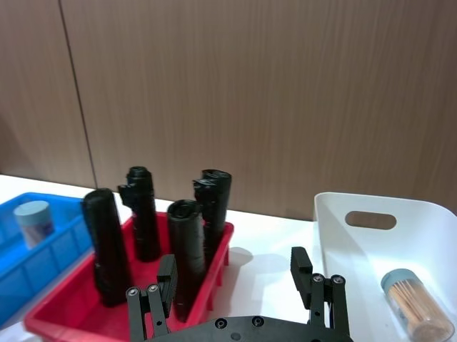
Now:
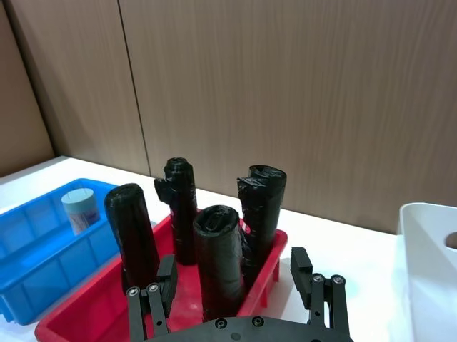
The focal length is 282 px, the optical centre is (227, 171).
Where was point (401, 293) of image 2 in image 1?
[317, 253]
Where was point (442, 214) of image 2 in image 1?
[342, 199]
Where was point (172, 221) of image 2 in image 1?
[134, 222]
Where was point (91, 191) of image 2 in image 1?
[46, 203]
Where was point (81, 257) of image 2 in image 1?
[44, 264]
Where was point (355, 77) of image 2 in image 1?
[277, 99]
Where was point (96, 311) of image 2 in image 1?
[72, 306]
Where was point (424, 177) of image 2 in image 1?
[330, 174]
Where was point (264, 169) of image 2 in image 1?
[214, 172]
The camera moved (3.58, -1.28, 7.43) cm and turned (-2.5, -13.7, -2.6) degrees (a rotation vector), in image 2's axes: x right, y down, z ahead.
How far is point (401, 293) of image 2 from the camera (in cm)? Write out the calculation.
Match in image 1: (317, 253)
Lens distortion: small
Without the rotation = (317, 253) rotated by (2.5, 13.7, 2.6) degrees = (393, 254)
Shift in y = 254 - 293 = -39 px
Pixels from centre = 254 - 171 = 83 px
Depth = (focal length * move down - pixels from centre * move ahead) / shift = (282 * (-1.28) - 83 * 7.43) / (-39) = (-360.96 - 616.69) / (-39) = -977.65 / (-39) = 25.1 cm
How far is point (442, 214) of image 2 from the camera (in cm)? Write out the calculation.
Match in image 1: (342, 199)
Lens distortion: small
Without the rotation = (342, 199) rotated by (2.5, 13.7, 2.6) degrees = (429, 197)
Shift in y = 197 - 214 = -17 px
Pixels from centre = 197 - 171 = 26 px
Depth = (focal length * move down - pixels from centre * move ahead) / shift = (282 * (-1.28) - 26 * 7.43) / (-17) = (-360.96 - 193.18) / (-17) = -554.14 / (-17) = 32.6 cm
